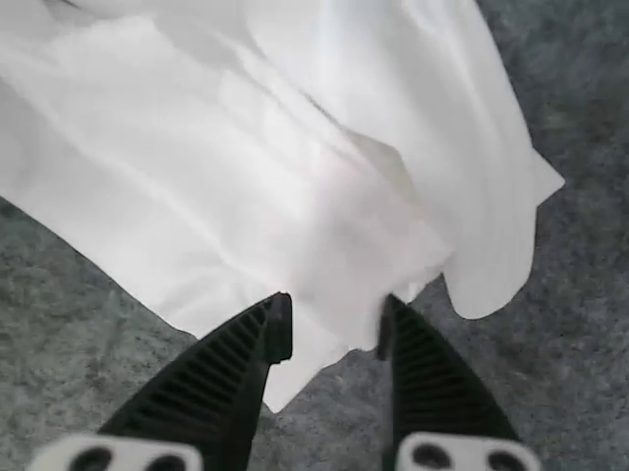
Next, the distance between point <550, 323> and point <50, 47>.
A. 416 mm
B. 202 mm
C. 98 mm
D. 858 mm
B
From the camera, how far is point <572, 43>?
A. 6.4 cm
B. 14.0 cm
B
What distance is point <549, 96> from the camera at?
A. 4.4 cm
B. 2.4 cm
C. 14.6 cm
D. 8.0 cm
C
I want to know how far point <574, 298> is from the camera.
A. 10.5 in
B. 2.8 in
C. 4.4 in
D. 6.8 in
D
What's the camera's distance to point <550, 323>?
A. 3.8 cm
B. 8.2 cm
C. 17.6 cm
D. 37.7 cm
C
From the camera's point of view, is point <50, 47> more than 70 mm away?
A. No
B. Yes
B
